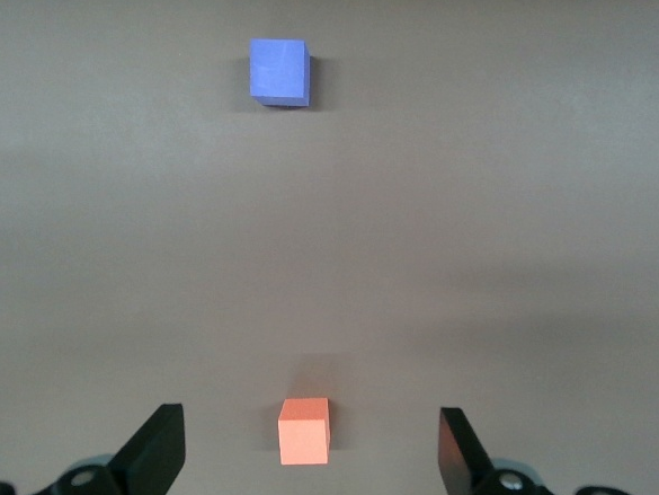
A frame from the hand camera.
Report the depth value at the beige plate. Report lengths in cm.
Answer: Not in the image.
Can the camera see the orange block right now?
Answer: Yep.
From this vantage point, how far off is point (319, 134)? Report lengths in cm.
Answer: 55.0 cm.
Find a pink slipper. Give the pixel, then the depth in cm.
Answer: Pink slipper not visible.
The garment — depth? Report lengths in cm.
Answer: No garment in this image.
